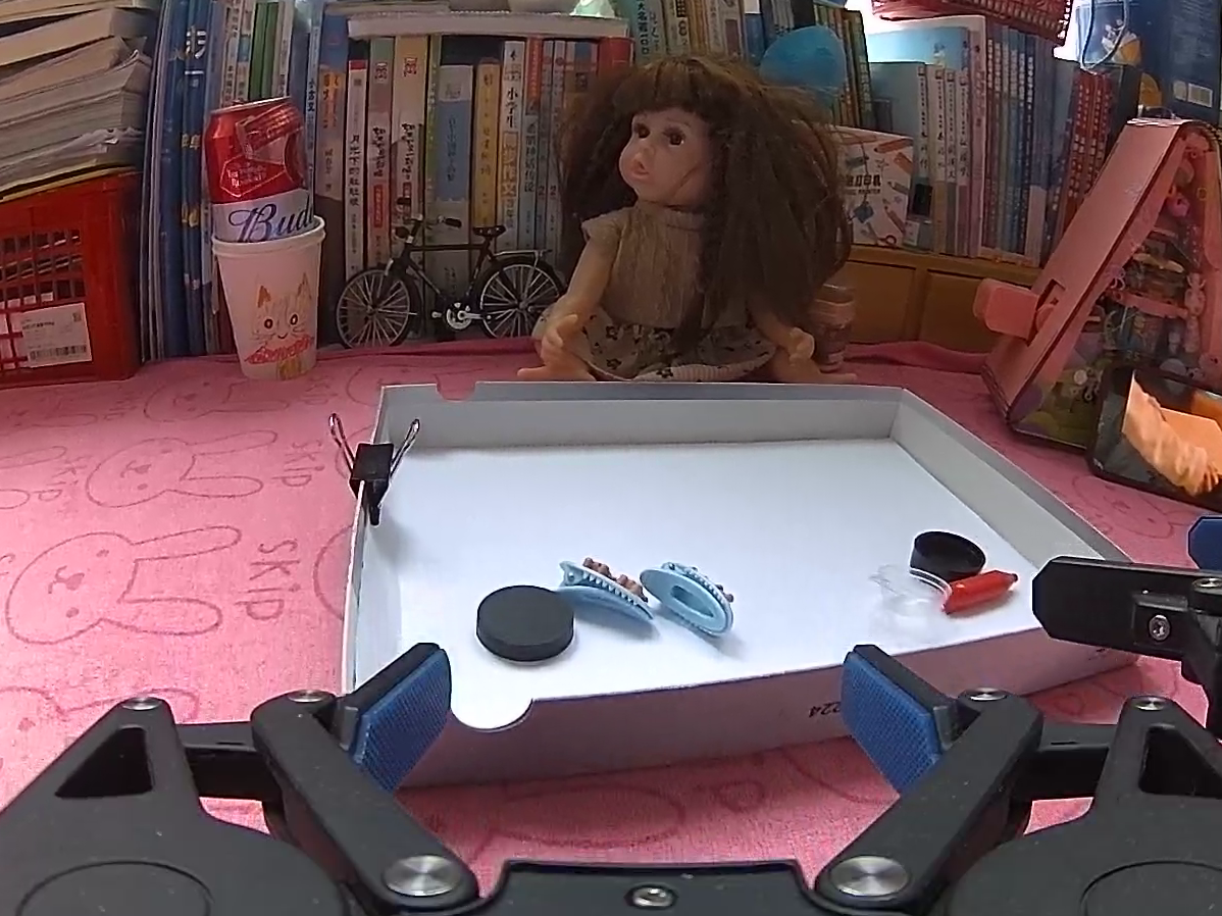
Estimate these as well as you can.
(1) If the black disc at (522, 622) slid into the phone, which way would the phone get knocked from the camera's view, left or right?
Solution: right
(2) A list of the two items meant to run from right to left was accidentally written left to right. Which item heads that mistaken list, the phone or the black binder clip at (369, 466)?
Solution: the black binder clip
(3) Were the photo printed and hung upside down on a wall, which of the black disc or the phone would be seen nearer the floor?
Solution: the phone
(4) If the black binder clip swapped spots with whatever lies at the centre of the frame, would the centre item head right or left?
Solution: left
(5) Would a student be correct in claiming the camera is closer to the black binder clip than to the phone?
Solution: yes
